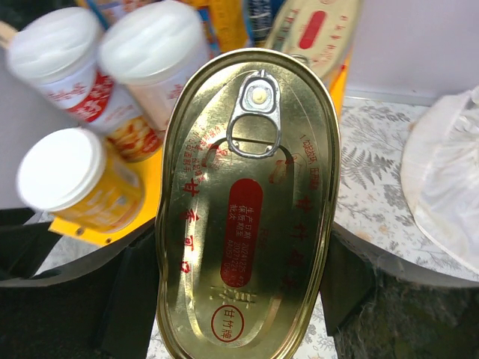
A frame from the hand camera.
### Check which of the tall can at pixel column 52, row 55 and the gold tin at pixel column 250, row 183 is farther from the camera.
tall can

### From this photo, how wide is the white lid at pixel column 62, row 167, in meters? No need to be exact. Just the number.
0.07

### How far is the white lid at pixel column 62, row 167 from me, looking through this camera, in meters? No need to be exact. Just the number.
0.21

